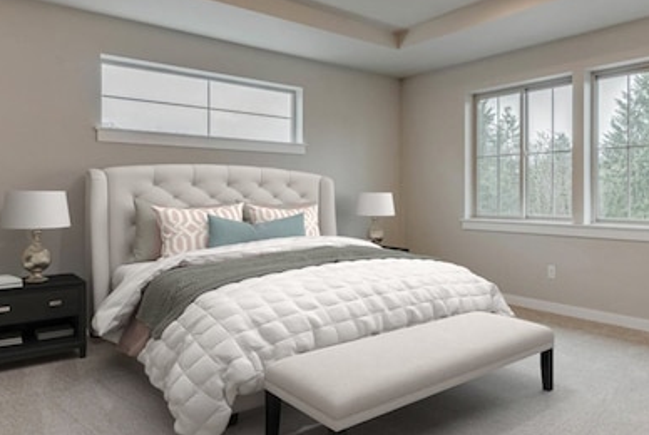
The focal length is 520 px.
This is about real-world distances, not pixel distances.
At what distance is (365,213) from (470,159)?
1.25 m

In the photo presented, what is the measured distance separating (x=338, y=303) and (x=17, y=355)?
2107 mm

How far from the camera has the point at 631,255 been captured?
3.85 m

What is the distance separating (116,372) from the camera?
337 cm

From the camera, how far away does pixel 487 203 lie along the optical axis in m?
5.18

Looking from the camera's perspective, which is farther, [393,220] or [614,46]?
[393,220]

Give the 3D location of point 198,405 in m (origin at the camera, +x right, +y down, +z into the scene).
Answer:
(-0.51, 0.77, 2.25)

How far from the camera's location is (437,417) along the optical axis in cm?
251

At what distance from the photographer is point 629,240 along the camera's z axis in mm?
3865

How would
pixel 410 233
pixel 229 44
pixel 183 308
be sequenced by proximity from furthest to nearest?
1. pixel 410 233
2. pixel 229 44
3. pixel 183 308

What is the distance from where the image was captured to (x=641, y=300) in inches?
149

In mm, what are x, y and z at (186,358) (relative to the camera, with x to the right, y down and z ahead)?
(-593, 619, 2411)

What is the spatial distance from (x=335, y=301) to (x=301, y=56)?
124 inches

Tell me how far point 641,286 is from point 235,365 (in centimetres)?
324

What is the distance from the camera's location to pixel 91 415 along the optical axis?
272 centimetres

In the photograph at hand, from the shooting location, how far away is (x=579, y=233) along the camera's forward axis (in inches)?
165

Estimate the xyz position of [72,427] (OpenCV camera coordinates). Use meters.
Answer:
(-1.14, 0.96, 2.60)

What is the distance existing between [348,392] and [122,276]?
2.32 metres

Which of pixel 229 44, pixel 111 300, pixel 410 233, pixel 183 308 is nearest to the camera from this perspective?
pixel 183 308

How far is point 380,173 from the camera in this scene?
18.9 feet

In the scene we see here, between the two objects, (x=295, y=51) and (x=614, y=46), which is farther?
(x=295, y=51)

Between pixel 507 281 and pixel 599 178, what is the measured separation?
1305 millimetres

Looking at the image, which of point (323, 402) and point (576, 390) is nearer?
point (323, 402)
